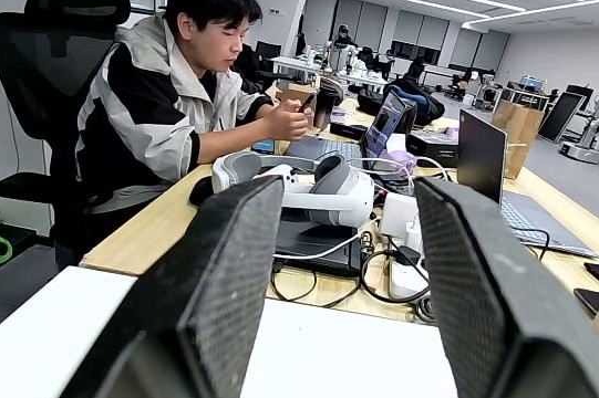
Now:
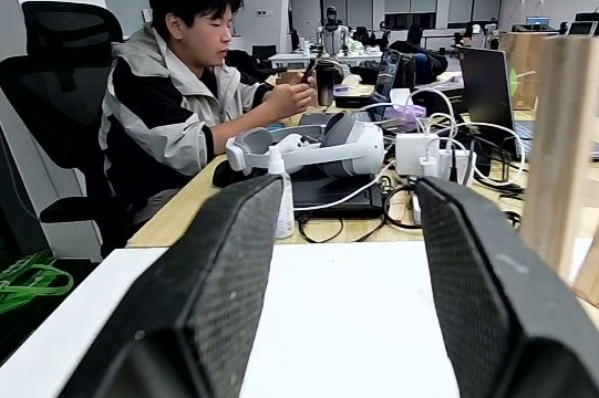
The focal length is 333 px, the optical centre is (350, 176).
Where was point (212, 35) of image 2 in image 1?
[222, 43]
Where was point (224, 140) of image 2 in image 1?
[211, 153]
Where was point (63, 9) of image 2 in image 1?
out of view
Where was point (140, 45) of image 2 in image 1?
[146, 35]
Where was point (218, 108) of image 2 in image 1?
[212, 112]
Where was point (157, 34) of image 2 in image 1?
[167, 27]
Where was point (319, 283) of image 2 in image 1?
[281, 355]
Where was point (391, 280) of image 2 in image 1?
[356, 365]
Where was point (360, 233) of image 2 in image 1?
[332, 296]
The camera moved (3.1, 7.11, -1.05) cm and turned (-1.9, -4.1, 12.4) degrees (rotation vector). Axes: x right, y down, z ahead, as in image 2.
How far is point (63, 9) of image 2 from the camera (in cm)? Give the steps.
Match in image 1: out of view, so can't triangulate
Depth by eye ≈ 102.0 cm
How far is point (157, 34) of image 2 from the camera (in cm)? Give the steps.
Match in image 1: (167, 27)
Lens distortion: small
Corrected for the turn = (167, 27) rotated by (1.9, 4.1, -12.4) degrees = (167, 59)
Disparity in y = 59 − 34 = 25 px
Pixels from centre = 59 − 176 = -117 px
Depth = (focal length × move down − pixels from centre × move ahead) ÷ disparity = (333 × 7.11 − (-117) × (-1.05)) ÷ 25 = (2367.63 − 122.85) ÷ 25 = 2244.78 ÷ 25 = 89.8 cm
